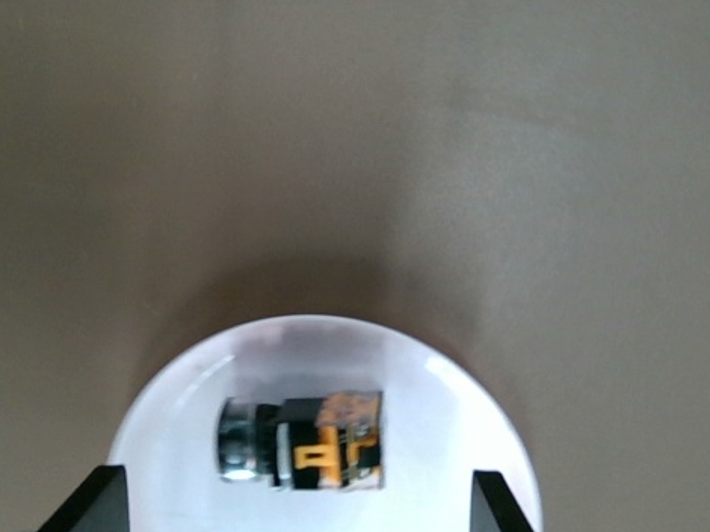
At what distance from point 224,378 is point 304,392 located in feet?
0.111

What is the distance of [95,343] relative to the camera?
258mm

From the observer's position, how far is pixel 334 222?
0.244 m

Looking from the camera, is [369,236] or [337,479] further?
[369,236]

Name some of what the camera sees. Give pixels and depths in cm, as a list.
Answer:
- orange switch [304, 440]: 22.1 cm

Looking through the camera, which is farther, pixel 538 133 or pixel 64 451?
pixel 64 451

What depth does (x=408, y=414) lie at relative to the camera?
9.69 inches

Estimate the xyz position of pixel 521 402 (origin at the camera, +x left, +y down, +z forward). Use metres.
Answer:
(-0.071, 0.058, 0.250)

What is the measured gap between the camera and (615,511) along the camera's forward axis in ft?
0.833

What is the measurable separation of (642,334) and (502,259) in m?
0.066

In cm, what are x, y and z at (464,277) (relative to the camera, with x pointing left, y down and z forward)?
(-4.5, 0.5, 24.4)

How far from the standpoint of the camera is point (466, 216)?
0.787 feet

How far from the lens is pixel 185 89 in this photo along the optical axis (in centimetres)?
23.9

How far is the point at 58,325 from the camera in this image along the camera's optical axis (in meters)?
0.258

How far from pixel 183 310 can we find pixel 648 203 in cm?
19.8

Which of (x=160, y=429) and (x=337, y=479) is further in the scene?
(x=160, y=429)

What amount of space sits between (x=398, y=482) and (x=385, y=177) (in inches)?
5.15

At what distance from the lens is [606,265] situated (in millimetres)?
239
